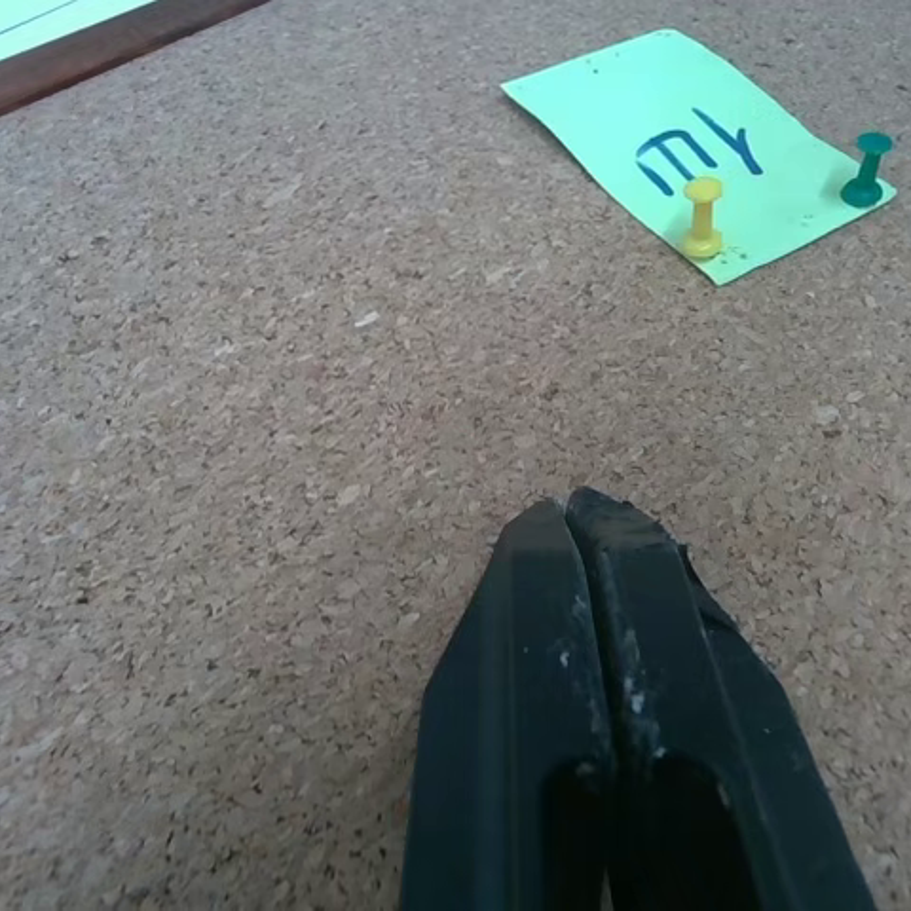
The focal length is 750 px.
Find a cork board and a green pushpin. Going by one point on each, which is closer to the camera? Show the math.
Cork board: pixel (226, 439), depth ≈ 11.5 cm
Green pushpin: pixel (872, 169), depth ≈ 15.0 cm
Depths: 11.5 < 15.0
Closer to the camera: cork board
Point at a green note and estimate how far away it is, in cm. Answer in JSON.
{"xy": [663, 107], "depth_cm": 17.2}
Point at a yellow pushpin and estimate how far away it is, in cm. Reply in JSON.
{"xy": [703, 215], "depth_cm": 13.8}
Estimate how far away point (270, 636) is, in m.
0.098
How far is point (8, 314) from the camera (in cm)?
13.0
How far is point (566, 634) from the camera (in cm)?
6.9
